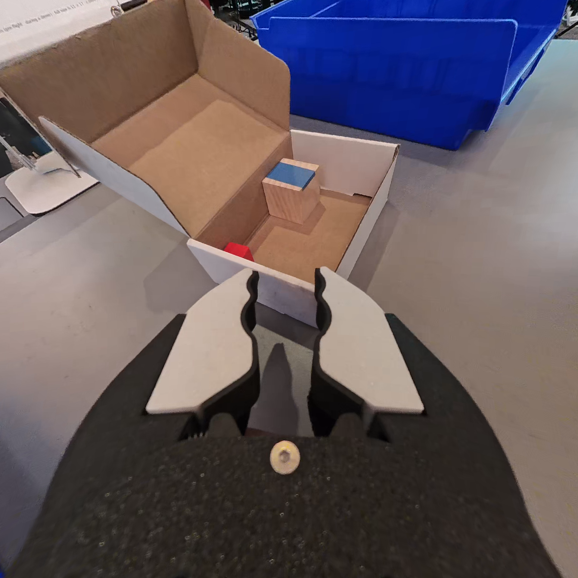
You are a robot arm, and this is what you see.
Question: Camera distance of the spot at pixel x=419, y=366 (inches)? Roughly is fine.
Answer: 3

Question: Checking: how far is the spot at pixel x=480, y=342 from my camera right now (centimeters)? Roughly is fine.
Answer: 16

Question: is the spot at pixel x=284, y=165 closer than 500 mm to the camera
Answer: Yes

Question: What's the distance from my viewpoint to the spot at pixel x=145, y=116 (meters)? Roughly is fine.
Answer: 0.20

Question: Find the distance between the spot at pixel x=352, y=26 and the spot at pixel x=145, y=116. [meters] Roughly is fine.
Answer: 0.22

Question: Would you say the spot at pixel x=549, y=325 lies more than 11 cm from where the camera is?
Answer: Yes

